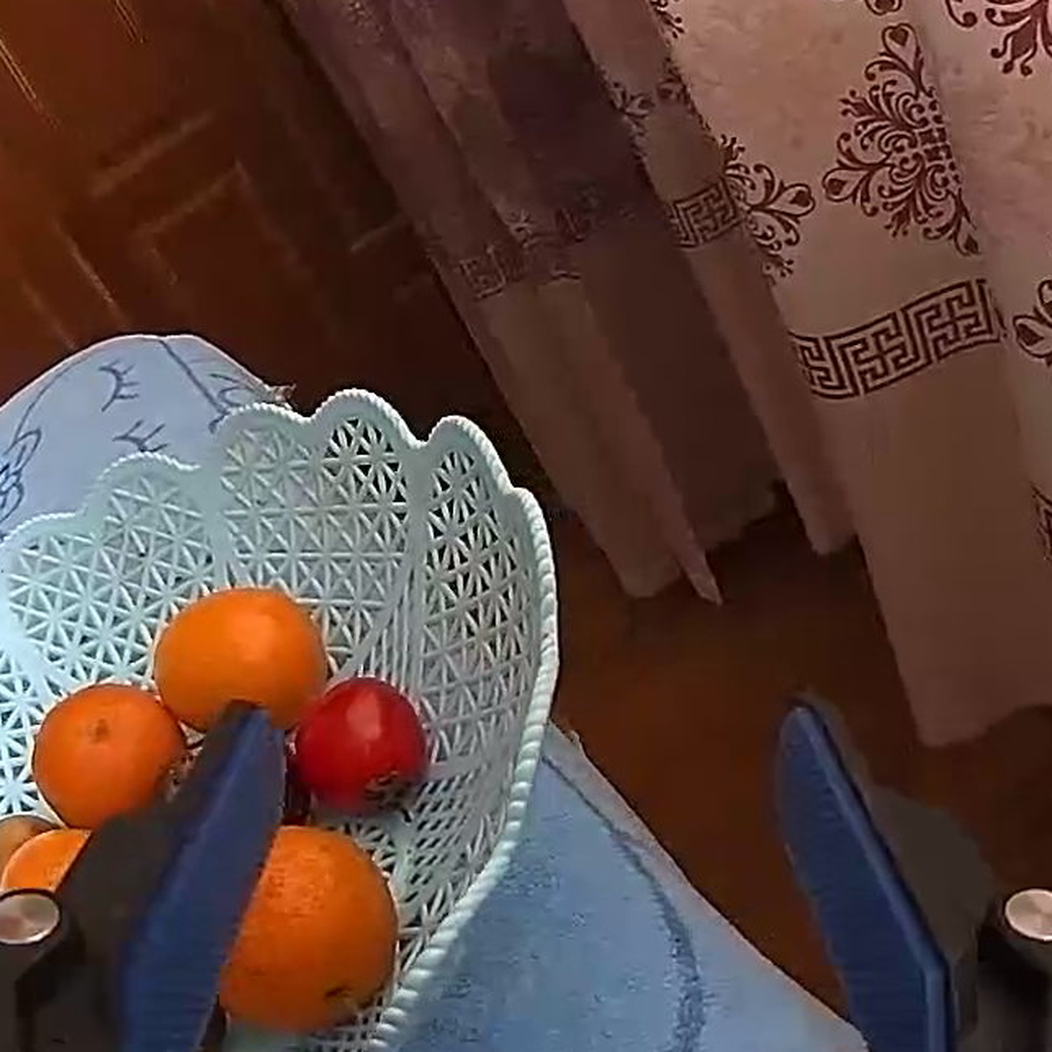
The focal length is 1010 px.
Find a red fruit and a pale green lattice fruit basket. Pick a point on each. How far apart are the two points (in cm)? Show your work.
Red fruit: at (355, 741), depth ~ 19.8 cm
Pale green lattice fruit basket: at (419, 557), depth ~ 23.0 cm
Offset in the image plane ~ 3.7 cm
Depth offset = 23.0 - 19.8 = 3.2 cm
Distance = sqrt(offset in the image plane**2 + depth offset**2) = sqrt(3.7**2 + 3.2**2) = 4.9 cm
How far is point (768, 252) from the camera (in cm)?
58.3
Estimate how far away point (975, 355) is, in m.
0.607
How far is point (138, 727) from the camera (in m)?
0.219
